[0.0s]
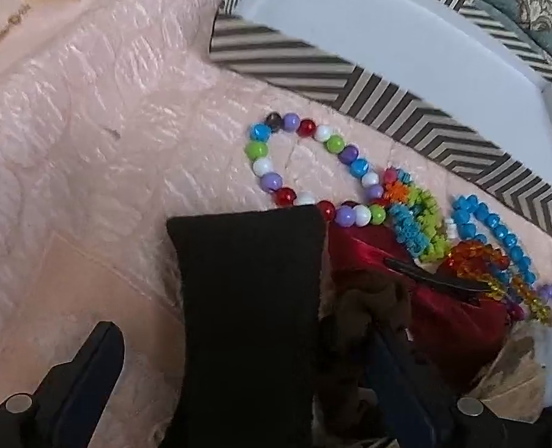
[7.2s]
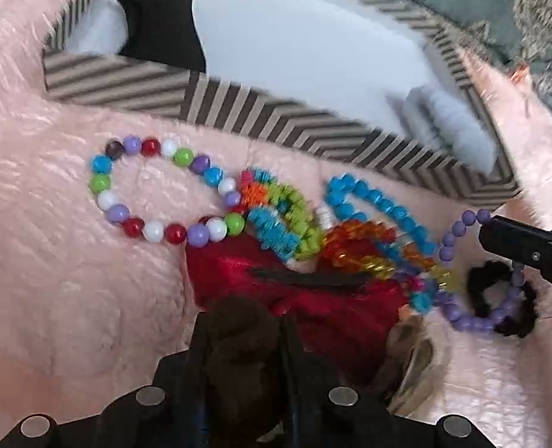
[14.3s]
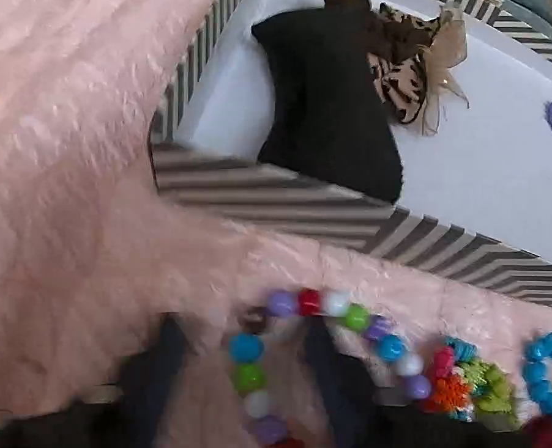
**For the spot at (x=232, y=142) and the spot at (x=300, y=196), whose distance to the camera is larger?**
The spot at (x=232, y=142)

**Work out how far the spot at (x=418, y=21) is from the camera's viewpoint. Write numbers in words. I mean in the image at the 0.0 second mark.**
Three hundred three millimetres

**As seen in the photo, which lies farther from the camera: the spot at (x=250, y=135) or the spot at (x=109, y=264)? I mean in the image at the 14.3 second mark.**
The spot at (x=250, y=135)

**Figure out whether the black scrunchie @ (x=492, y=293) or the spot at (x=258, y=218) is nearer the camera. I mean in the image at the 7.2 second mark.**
The spot at (x=258, y=218)

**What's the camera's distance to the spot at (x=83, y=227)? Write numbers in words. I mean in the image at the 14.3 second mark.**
One hundred twenty-two millimetres

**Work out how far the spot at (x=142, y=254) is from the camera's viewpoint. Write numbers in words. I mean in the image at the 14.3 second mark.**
One hundred twenty-four millimetres

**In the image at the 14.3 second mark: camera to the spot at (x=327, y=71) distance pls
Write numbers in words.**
One hundred forty millimetres

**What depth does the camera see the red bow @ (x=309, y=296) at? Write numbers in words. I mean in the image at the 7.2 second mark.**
One hundred fifty-two millimetres

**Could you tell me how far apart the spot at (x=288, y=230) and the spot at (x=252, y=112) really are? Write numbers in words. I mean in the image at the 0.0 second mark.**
Ninety-two millimetres

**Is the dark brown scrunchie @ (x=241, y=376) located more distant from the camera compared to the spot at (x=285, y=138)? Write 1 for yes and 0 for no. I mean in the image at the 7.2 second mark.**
0

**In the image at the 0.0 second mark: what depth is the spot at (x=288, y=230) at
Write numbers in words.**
One hundred twenty millimetres

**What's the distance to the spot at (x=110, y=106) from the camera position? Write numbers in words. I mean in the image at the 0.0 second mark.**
One hundred sixty-one millimetres

